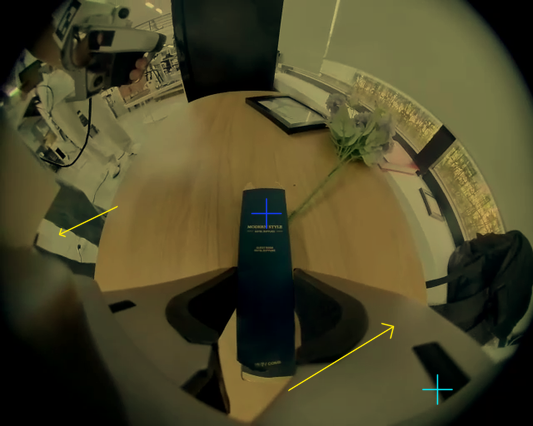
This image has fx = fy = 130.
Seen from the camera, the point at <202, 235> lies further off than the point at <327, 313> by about 7.0 cm.
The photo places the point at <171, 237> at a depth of 11.6 cm.
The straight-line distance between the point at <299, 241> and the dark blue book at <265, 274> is 5.3 cm.
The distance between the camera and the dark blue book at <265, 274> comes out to 8.8 cm.
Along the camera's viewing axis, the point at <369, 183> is 17.2 cm out.
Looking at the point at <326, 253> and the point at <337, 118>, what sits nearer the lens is the point at <326, 253>.
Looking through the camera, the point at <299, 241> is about 12.5 cm away.
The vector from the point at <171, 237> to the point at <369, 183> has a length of 28.7 cm.
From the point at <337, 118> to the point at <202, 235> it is 26.9 cm.
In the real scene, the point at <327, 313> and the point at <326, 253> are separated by 7.6 cm, point to point.
